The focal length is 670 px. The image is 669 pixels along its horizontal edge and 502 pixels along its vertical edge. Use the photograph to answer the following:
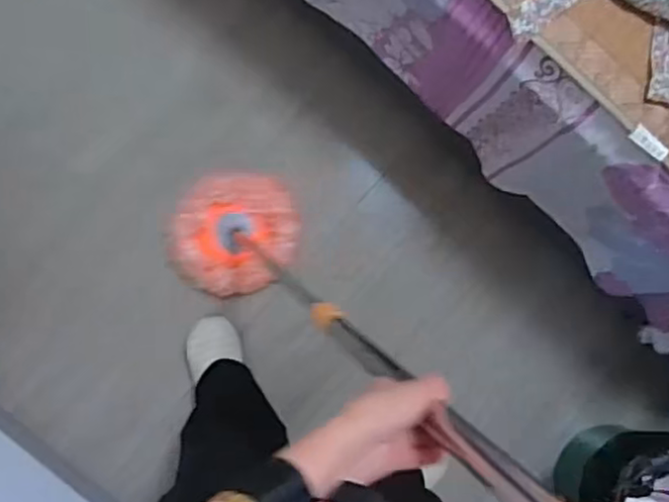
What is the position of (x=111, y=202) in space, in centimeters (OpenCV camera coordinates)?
(-45.7, -9.7, 143.3)

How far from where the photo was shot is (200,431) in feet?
3.629

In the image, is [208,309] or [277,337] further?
[208,309]

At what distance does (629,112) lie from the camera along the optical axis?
2.595 feet

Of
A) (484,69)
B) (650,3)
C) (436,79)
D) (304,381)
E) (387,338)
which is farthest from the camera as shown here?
(387,338)

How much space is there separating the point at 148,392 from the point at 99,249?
315 millimetres

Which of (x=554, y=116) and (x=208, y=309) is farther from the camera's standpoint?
(x=208, y=309)

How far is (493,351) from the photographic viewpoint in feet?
4.527

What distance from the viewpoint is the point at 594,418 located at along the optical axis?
131.6cm

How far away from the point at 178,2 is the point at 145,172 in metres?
0.344

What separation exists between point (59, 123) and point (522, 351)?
3.420ft

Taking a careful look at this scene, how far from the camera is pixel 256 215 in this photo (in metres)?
1.209

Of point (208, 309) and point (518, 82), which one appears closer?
point (518, 82)

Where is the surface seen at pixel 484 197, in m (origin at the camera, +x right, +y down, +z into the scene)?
(0.301, -0.105, 1.328)

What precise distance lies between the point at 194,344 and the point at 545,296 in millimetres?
694

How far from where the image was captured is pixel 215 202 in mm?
1209

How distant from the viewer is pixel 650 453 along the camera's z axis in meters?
1.014

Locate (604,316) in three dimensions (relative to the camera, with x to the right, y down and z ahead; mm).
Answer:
(536, 131, 1298)

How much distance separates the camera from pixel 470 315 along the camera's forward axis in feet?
4.536

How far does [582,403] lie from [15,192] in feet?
3.989

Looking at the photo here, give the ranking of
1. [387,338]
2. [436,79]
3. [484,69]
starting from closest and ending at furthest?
[484,69]
[436,79]
[387,338]

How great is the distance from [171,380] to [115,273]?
252 mm

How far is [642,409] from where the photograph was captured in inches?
50.25
